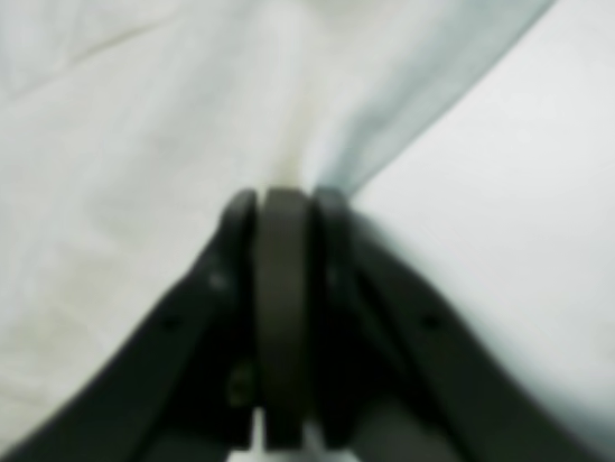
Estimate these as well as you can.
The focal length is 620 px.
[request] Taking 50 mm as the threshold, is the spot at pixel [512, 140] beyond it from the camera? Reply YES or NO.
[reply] YES
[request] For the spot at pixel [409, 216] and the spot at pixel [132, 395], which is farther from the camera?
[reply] spot at pixel [409, 216]
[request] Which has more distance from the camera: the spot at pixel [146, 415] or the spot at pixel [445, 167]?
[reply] spot at pixel [445, 167]
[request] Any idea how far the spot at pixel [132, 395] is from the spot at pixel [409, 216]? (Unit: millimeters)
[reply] 66
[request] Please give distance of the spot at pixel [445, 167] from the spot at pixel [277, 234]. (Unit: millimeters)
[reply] 40
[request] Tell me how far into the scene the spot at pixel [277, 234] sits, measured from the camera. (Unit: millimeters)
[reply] 97
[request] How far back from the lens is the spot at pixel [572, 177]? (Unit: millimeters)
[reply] 111
